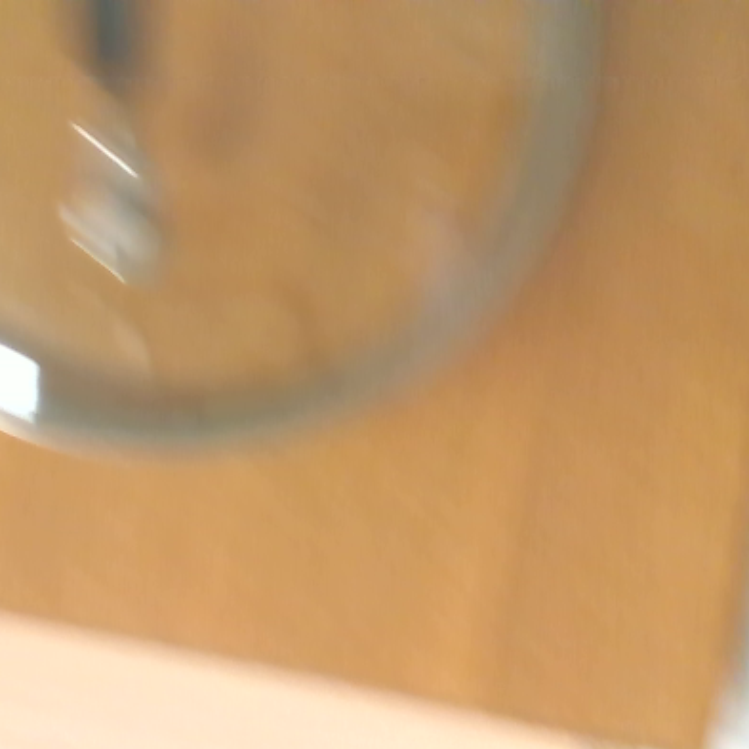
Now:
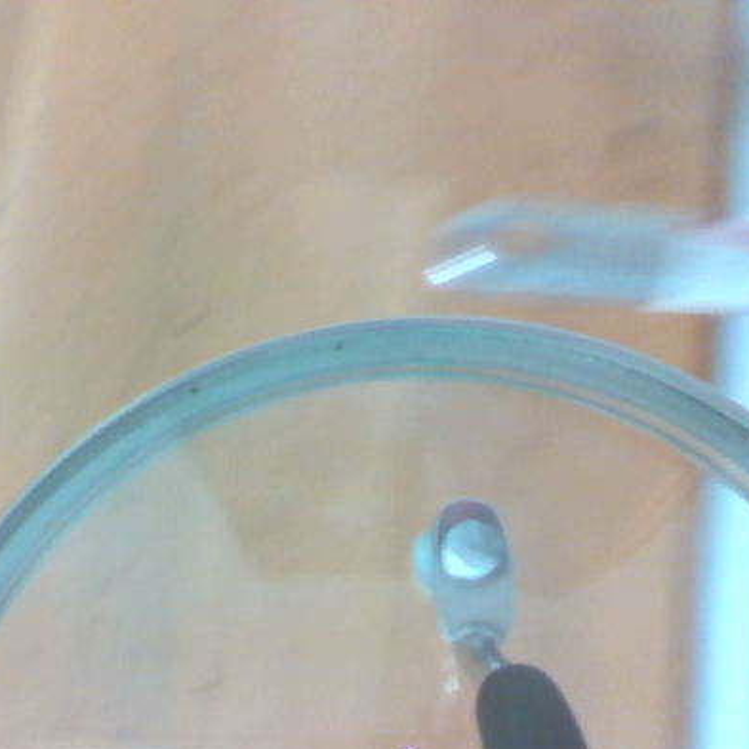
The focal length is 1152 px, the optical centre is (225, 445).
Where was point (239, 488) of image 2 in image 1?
out of view
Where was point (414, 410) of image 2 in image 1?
out of view
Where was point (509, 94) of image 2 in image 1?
out of view
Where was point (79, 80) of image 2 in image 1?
out of view
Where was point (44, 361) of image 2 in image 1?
out of view
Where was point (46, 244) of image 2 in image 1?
out of view
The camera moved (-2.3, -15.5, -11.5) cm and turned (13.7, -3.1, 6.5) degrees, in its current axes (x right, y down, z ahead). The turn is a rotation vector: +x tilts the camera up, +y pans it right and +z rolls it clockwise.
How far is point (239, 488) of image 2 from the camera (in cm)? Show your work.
Same point in image 1: out of view, so can't triangulate
Depth by eye: about 39.6 cm
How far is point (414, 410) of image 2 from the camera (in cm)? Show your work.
Same point in image 1: out of view, so can't triangulate
Depth by eye: about 40.0 cm
